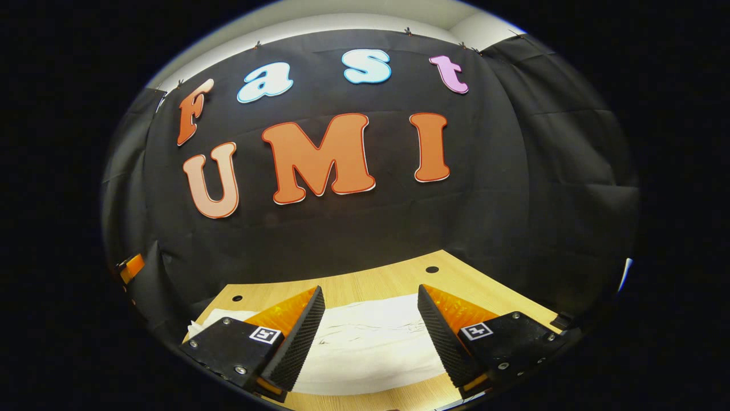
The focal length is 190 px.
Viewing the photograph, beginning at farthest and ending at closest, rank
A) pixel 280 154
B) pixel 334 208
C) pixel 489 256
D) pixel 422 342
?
pixel 489 256, pixel 334 208, pixel 280 154, pixel 422 342

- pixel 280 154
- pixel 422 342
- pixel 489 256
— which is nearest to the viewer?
pixel 422 342

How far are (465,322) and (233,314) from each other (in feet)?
2.41

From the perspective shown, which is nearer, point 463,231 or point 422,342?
point 422,342

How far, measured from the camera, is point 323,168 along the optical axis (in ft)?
1.81

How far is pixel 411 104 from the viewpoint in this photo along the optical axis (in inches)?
22.26

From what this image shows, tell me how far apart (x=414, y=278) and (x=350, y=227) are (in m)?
0.34

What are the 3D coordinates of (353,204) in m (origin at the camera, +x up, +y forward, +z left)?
(0.024, 0.635, 0.043)

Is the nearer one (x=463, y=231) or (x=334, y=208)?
(x=334, y=208)

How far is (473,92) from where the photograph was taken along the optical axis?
600mm

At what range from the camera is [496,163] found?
68.0 centimetres

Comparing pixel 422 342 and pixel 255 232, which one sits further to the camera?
pixel 255 232

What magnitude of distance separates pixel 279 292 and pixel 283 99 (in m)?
0.80

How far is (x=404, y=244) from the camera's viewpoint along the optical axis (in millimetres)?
759

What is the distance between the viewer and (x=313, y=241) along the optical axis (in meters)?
0.64

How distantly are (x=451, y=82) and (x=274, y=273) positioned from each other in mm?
1209

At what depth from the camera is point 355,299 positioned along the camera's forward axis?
0.55 meters

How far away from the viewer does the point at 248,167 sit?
49.1 cm

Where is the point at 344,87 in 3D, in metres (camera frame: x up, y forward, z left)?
(0.469, 0.485, 0.072)

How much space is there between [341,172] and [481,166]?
0.65 m

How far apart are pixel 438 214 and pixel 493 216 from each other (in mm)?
309

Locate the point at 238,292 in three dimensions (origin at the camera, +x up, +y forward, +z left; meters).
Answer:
(-0.408, 0.576, 0.556)

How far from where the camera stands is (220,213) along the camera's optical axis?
50.7 cm
